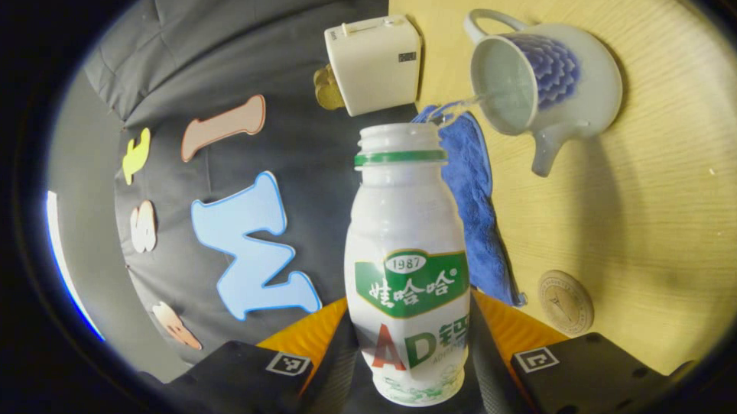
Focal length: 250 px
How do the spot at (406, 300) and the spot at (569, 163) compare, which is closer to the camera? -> The spot at (406, 300)
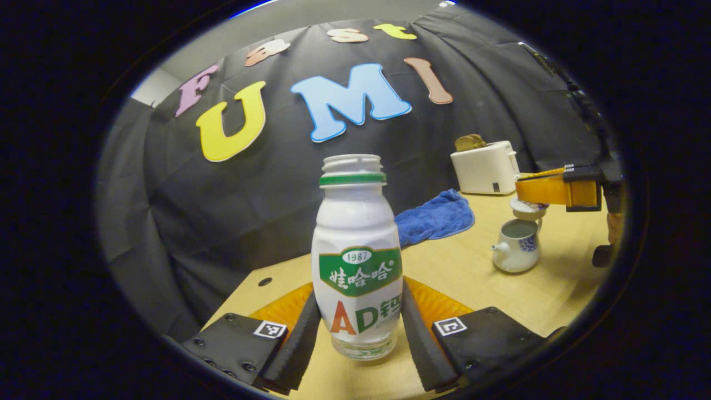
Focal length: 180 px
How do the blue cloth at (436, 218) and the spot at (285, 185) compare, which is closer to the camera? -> The blue cloth at (436, 218)
